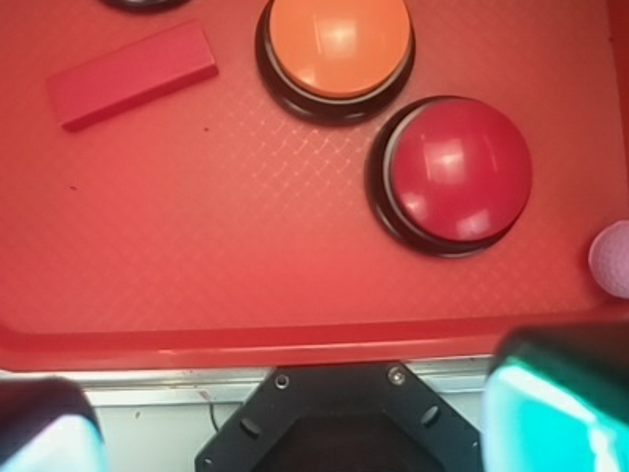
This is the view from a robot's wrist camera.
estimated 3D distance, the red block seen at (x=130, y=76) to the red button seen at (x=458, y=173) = 0.186 meters
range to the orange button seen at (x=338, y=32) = 0.267 meters
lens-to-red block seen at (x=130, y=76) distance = 0.282 meters
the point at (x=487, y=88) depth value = 0.302 meters
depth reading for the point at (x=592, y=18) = 0.306 meters
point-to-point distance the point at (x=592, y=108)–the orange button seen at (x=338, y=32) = 0.160 meters
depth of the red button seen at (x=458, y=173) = 0.262 meters
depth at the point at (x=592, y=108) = 0.303 meters
